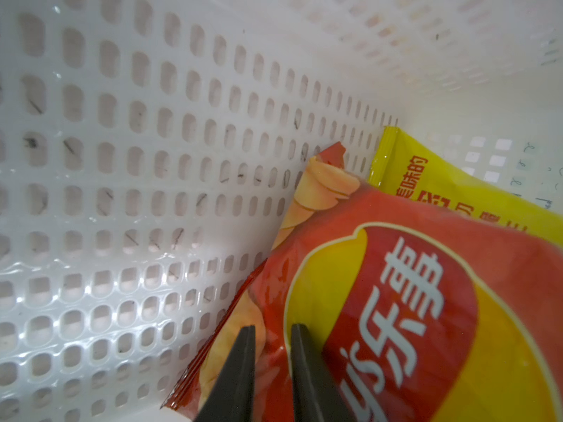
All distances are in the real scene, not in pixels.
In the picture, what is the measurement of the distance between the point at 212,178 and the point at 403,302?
0.292ft

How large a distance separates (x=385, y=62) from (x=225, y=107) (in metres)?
0.092

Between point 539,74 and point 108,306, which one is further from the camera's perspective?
point 539,74

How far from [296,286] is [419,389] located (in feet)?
0.145

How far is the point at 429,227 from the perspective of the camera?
0.255 feet

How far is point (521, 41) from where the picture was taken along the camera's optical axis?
10.9 cm

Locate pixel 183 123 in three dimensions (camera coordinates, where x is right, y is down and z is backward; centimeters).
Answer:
(-4.1, -3.4, -9.7)

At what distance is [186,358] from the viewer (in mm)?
133

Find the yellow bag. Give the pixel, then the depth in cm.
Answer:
(452, 189), 15.2 cm

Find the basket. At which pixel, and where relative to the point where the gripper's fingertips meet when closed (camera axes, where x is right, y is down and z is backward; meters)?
(122, 183), offset (-0.059, -0.059, 0.006)

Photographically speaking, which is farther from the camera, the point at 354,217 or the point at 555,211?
the point at 555,211

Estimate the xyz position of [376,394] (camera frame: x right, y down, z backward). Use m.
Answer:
(0.026, 0.048, -0.068)

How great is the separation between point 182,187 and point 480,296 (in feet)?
0.358

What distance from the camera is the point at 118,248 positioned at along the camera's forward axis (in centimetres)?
9.7

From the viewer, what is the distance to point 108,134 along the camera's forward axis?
0.083m

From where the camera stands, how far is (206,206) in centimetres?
11.4

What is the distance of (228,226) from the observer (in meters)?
0.124

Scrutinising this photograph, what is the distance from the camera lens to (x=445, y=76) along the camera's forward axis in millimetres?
141

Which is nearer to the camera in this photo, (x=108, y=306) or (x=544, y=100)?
(x=108, y=306)

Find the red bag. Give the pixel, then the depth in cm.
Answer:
(415,292), 7.1 cm
